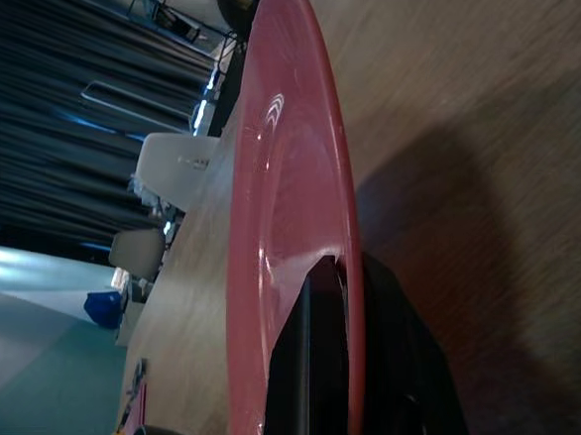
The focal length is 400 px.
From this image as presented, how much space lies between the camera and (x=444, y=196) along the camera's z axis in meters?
0.14

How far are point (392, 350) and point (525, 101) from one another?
97 millimetres

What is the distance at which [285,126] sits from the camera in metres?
0.18

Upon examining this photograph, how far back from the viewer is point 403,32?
200mm

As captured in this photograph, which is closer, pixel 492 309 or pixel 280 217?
pixel 492 309

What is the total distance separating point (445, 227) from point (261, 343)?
0.347ft

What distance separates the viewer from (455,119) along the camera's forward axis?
14.7cm

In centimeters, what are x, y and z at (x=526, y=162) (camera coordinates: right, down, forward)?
(6.9, -1.6, 11.5)

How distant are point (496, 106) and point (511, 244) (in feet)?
0.16

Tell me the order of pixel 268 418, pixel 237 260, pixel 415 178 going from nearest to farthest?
pixel 268 418, pixel 415 178, pixel 237 260

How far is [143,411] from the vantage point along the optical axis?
0.58 m

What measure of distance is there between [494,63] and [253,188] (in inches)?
5.03

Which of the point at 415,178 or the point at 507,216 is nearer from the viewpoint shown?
the point at 507,216

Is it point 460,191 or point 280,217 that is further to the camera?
point 280,217

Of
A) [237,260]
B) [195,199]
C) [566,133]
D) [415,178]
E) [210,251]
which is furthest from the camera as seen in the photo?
[195,199]

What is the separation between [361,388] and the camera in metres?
0.07

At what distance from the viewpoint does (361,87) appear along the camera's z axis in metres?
0.23

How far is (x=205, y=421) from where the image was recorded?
334 mm

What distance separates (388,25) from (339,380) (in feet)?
0.67

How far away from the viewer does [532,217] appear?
109 millimetres

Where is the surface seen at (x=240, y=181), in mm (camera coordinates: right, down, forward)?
(-28, -20, 224)

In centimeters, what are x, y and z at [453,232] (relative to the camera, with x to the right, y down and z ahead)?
(5.4, 0.5, 13.2)

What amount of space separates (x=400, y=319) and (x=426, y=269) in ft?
0.23
